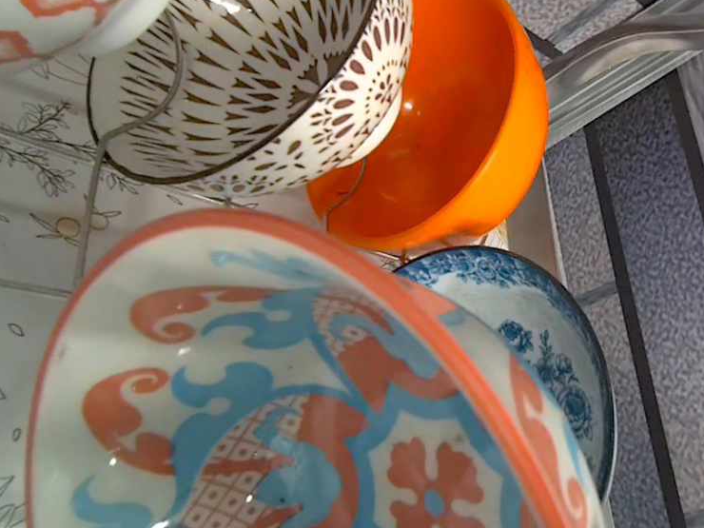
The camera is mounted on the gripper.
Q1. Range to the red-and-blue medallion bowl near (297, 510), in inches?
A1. 6.0 inches from the camera.

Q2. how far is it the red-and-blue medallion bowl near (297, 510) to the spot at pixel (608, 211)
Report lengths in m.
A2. I'd say 0.413 meters.

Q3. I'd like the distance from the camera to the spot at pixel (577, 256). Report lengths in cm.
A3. Around 51.3 centimeters.

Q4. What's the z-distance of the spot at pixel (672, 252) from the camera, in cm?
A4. It's roughly 43.9 centimeters from the lens.

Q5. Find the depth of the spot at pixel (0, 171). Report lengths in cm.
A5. Close to 25.9 centimeters.

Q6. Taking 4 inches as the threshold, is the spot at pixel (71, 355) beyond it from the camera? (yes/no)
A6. Yes.

